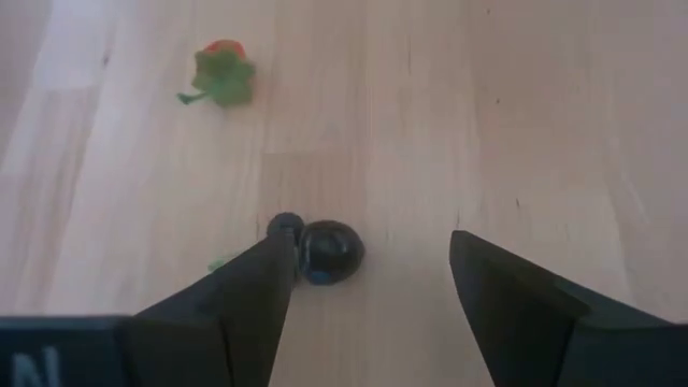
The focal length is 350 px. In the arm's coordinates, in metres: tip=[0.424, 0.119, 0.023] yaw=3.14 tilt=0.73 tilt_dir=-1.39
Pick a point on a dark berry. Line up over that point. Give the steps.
Dark berry: at (328, 252)
Going straight down, the gripper lands at: (383, 264)
Offset right in the picture ≈ -0.019 m
Offset up in the picture ≈ 0.002 m
Picture right, in the arm's axes = (cos(yaw), sin(yaw)) = (cos(3.14), sin(3.14)) = (-1.000, 0.002)
Picture up, in the arm's axes = (-sin(yaw), cos(yaw)) = (-0.002, -1.000)
Move = offset right × picture right + offset up × picture up = -0.019 × (-1.000, 0.002) + 0.002 × (-0.002, -1.000) = (0.019, -0.002) m
Target = tip + move = (0.424, 0.119) + (0.019, -0.002) = (0.443, 0.117) m
Distance to move = √(0.019² + (-0.002)²) = 0.019 m
Lined up to begin with (within 0.02 m)? 0.019 < 0.02, so yes
